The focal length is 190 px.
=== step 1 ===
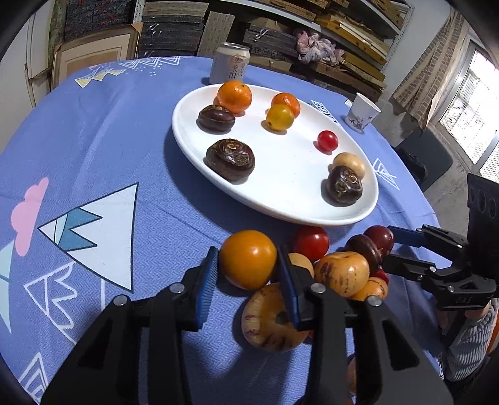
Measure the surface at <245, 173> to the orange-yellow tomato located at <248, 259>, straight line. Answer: 78 mm
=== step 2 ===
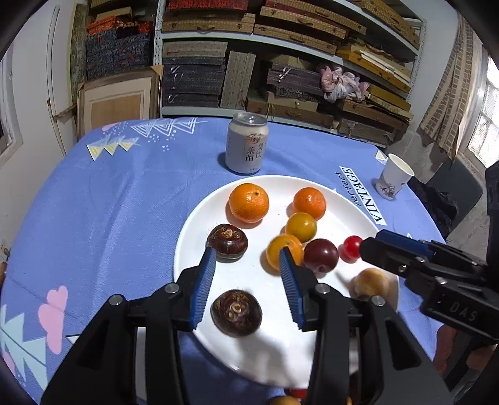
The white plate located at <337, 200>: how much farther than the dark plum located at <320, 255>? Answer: 83 mm
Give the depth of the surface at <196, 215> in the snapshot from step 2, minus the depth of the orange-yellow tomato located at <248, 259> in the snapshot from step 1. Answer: 94 mm
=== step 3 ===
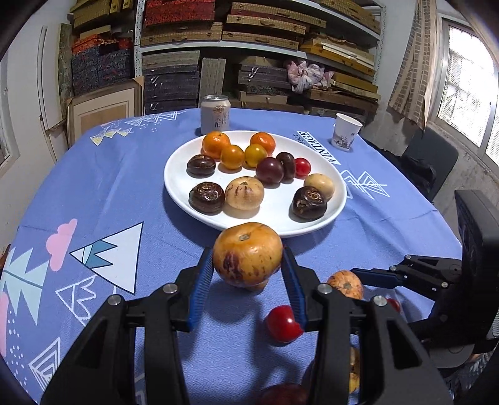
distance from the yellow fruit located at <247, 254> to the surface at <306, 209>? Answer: 134 mm
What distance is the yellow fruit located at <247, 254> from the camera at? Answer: 102 mm
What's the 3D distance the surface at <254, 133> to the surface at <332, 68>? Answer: 1398 mm
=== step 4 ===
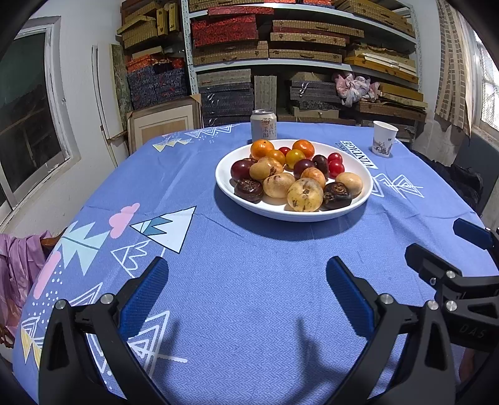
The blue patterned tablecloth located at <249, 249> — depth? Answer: 218 mm
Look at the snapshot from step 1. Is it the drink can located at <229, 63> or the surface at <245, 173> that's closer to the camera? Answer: the surface at <245, 173>
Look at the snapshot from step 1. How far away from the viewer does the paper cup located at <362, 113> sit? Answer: 357 mm
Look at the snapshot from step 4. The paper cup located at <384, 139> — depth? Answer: 376 mm
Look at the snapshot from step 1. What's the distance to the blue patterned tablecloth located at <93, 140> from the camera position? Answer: 162 mm
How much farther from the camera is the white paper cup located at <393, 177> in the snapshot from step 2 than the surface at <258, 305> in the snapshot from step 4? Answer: 149 mm
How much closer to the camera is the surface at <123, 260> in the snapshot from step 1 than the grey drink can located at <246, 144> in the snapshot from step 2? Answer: 166 mm
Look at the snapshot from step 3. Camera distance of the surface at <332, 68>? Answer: 1129 mm
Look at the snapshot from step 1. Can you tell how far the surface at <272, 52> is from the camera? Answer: 975 mm
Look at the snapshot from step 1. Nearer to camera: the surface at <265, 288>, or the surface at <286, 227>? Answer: the surface at <265, 288>
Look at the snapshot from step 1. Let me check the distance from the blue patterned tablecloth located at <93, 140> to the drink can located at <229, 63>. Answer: 249 mm
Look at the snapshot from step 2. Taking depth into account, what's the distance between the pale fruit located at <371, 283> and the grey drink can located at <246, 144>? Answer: 250 mm
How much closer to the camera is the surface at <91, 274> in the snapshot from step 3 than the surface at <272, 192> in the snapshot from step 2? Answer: 118 mm
